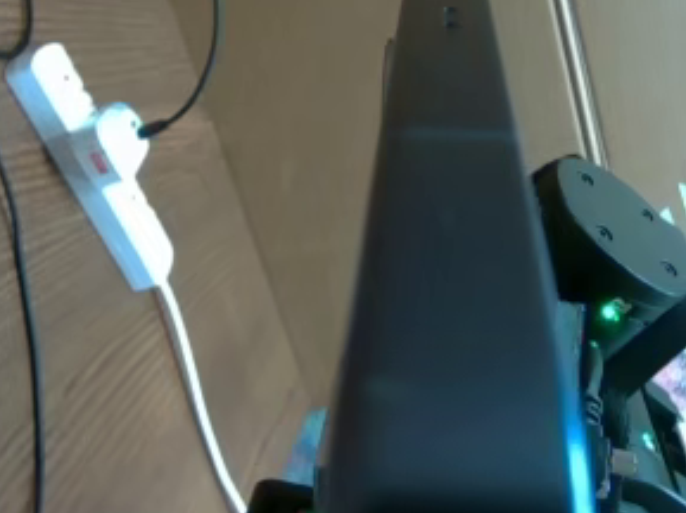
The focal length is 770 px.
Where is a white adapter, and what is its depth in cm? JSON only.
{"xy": [93, 141], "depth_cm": 56.7}
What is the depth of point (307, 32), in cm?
90.9
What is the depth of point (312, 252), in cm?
99.3
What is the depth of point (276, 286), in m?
1.01
